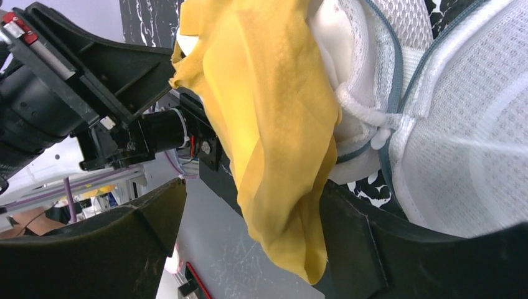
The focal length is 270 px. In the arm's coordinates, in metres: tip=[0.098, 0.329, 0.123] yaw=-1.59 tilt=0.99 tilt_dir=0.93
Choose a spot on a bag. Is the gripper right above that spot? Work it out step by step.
Bag: pixel (461, 143)
Where the gripper would land: (250, 184)
Error right in the image ≈ 0.068 m
Error up in the image ≈ 0.018 m
Image right, in the arm's axes = (cos(yaw), sin(yaw)) = (cos(-1.59), sin(-1.59)) = (-0.019, -1.000)
Image up, in the arm's axes = (-sin(yaw), cos(yaw)) = (1.000, -0.019)
Move = error right × image right + error up × image up = 0.068 × (-0.019, -1.000) + 0.018 × (1.000, -0.019) = (0.017, -0.068) m
Target = tip + move = (0.098, 0.329) + (0.017, -0.068) = (0.115, 0.261) m
Length of the move = √(0.017² + (-0.068)²) = 0.070 m
Lined up (within 0.02 m)? 0.070 ≥ 0.02, so no
